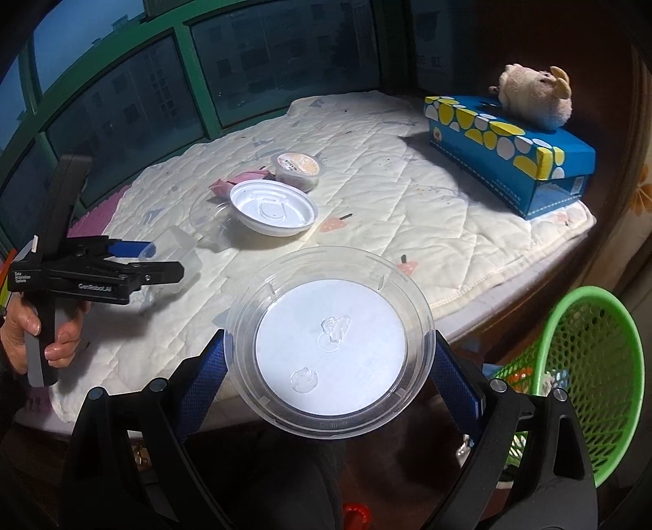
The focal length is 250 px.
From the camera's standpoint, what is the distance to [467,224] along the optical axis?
0.744ft

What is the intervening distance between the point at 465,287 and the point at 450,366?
0.119 m

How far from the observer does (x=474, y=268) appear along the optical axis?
0.190 metres

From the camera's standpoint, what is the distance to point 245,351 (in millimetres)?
106

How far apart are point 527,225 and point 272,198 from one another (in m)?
0.293

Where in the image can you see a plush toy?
[534,96]

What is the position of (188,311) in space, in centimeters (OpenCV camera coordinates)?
(-13.6, 4.7, 21.6)

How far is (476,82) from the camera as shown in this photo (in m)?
0.448

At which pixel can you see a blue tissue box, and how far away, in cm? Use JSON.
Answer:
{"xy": [505, 151], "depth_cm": 19.6}

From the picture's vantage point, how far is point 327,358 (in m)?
0.107

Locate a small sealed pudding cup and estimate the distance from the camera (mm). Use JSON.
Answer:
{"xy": [298, 169], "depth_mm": 297}

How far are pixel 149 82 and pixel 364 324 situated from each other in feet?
2.785

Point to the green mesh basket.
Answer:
(591,367)

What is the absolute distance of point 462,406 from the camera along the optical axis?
6.9 centimetres

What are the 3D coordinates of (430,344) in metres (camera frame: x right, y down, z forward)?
(0.046, 0.036, 0.102)

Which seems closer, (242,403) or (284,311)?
(284,311)

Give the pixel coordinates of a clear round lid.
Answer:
[329, 343]

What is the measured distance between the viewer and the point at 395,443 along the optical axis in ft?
1.774

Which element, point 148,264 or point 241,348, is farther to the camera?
point 148,264

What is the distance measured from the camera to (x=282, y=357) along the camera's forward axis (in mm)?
107

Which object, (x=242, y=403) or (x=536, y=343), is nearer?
(x=242, y=403)

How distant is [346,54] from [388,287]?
83.2 cm
